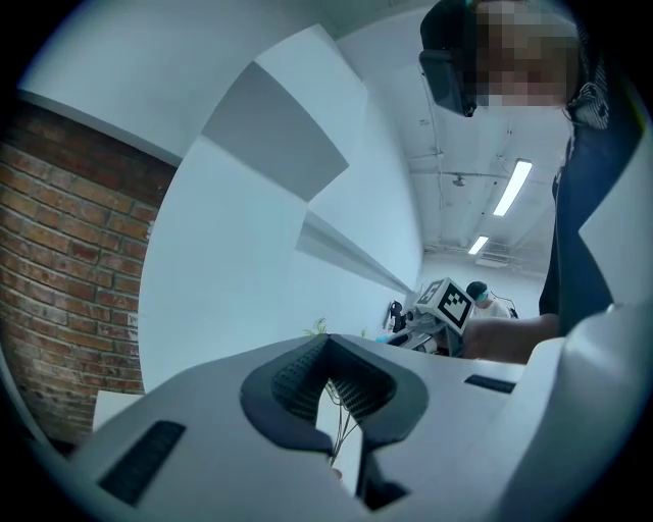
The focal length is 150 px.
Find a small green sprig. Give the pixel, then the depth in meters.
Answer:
(319, 325), 0.930 meters

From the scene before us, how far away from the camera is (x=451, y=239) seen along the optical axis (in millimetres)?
3200

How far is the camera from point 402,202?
162.7 cm

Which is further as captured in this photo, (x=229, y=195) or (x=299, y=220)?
(x=299, y=220)

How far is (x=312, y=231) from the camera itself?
0.77 meters

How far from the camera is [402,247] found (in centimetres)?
180.5

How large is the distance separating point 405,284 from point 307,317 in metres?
2.11

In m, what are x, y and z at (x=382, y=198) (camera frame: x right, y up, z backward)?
(0.447, 0.511, -1.145)

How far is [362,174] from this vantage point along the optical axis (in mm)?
877

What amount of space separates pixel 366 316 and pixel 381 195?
116.0 centimetres

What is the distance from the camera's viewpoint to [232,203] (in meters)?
0.32

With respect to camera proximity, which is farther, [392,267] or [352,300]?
[392,267]

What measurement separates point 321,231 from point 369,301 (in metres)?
1.00

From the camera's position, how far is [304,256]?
0.75m

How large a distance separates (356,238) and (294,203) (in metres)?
0.53

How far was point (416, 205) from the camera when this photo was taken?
236.6cm

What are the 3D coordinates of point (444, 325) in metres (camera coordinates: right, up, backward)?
(0.177, -0.096, -0.189)

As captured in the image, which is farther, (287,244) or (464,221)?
(464,221)

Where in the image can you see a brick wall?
(61, 274)
